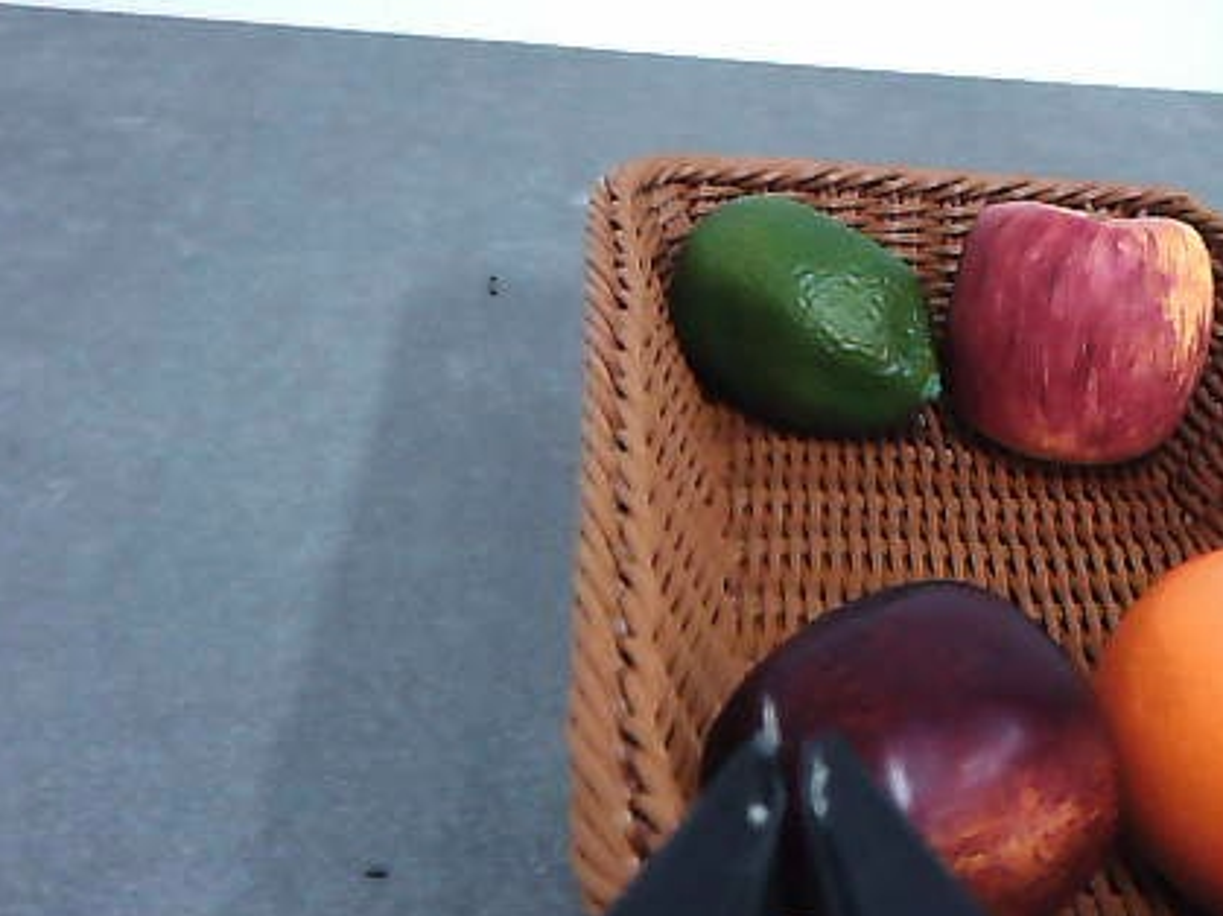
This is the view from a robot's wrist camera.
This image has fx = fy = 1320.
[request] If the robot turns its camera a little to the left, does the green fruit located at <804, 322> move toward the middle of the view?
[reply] No.
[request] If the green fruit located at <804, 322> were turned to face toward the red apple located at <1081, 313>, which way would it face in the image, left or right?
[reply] Right.
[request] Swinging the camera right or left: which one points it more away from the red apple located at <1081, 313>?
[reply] Left.
